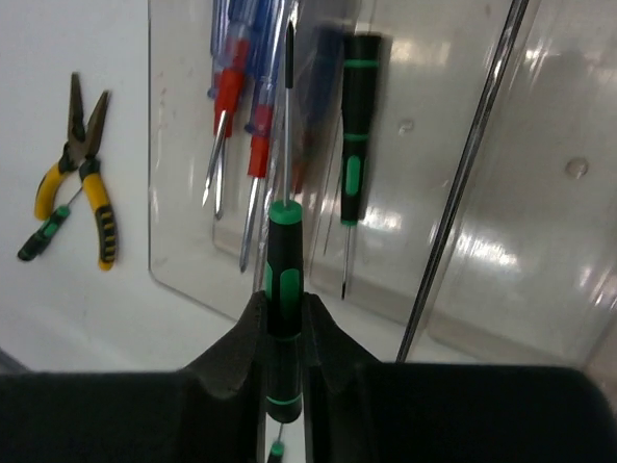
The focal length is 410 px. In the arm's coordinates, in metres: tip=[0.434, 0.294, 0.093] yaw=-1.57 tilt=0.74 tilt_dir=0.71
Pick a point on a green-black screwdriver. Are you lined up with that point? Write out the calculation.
Green-black screwdriver: pixel (284, 248)
Where the gripper would land if it went straight down: (376, 233)
Offset right in the picture ≈ 0.007 m (measured in the arm's xy plane; from this camera angle, the point appears left of the landing spot)
Offset up in the picture ≈ 0.026 m (measured in the arm's xy plane; from this camera angle, the point appears below the landing spot)
Picture right, in the arm's axes = (cos(yaw), sin(yaw)) = (cos(-1.57), sin(-1.57)) = (0.001, -1.000)
Picture up, in the arm's axes = (-sin(yaw), cos(yaw)) = (1.000, 0.001)
Move = offset right * picture right + offset up * picture up = 0.007 * (0.001, -1.000) + 0.026 * (1.000, 0.001) = (0.026, -0.007) m
New position = tip + move = (0.434, 0.294) + (0.026, -0.007) = (0.460, 0.287) m
Length of the move = sqrt(0.026^2 + (-0.007)^2) = 0.027 m
Lined up (within 0.02 m)? 0.027 >= 0.02, so no
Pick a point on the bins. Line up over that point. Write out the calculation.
Bins: pixel (534, 196)
Where the gripper would land if it went straight down: (376, 233)
Offset right in the picture ≈ 0.075 m
Offset up in the picture ≈ 0.029 m
Picture right, in the arm's axes = (cos(yaw), sin(yaw)) = (cos(-1.57), sin(-1.57)) = (0.001, -1.000)
Picture up, in the arm's axes = (-sin(yaw), cos(yaw)) = (1.000, 0.001)
Move = offset right * picture right + offset up * picture up = 0.075 * (0.001, -1.000) + 0.029 * (1.000, 0.001) = (0.029, -0.075) m
New position = tip + move = (0.434, 0.294) + (0.029, -0.075) = (0.463, 0.219) m
Length of the move = sqrt(0.029^2 + (-0.075)^2) = 0.080 m
Lined up to begin with (within 0.02 m)? 0.080 >= 0.02, so no
